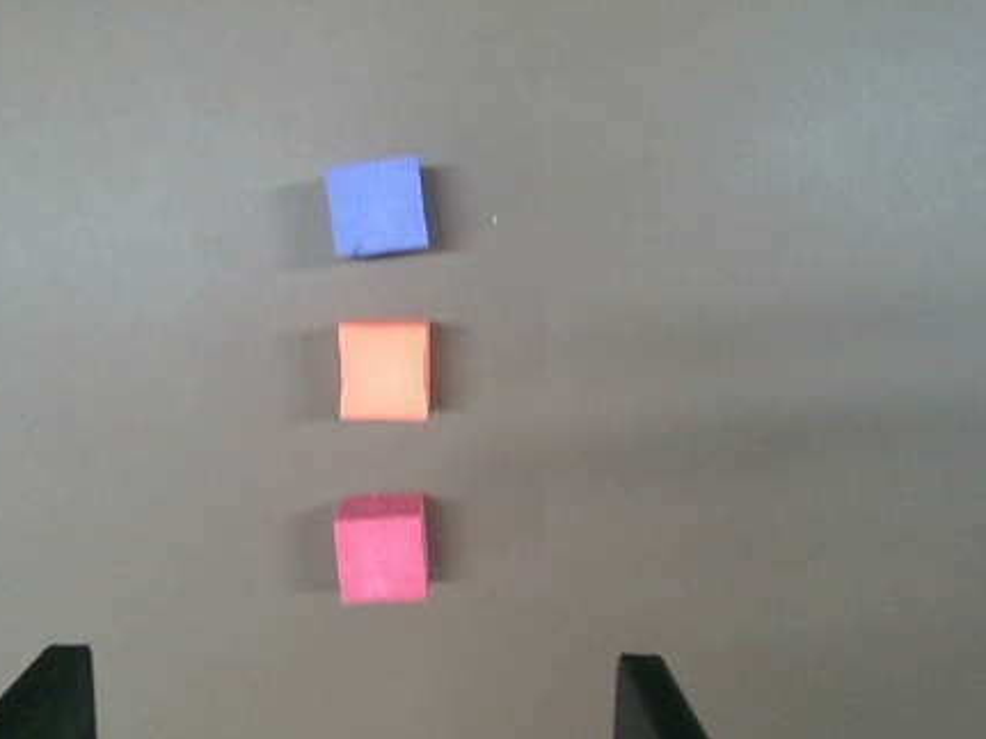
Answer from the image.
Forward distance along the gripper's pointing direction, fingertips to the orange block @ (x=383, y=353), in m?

Looks like 0.434 meters.

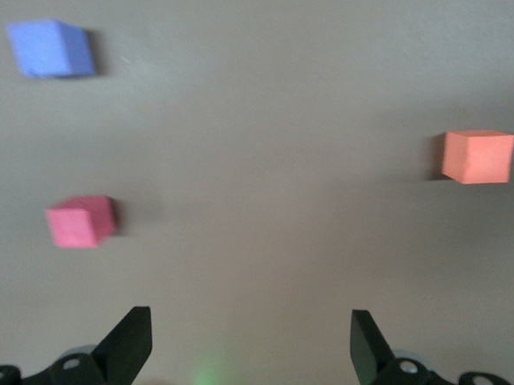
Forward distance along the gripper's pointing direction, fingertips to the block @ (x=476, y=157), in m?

Looks like 0.276 meters.

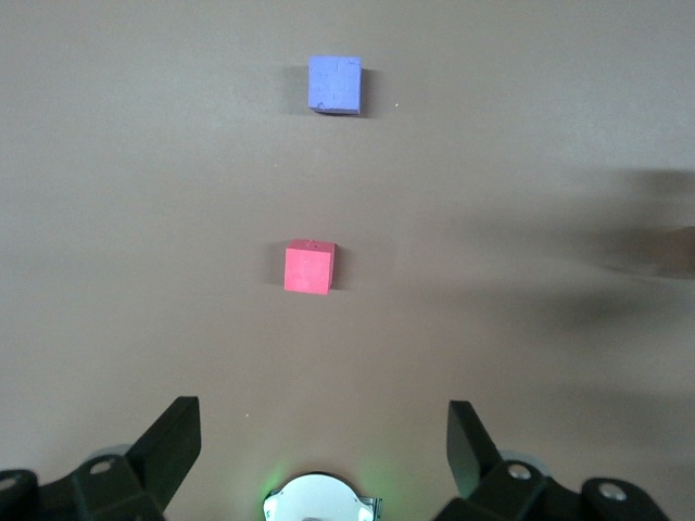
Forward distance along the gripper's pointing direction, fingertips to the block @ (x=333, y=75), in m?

Looks like 0.357 meters.

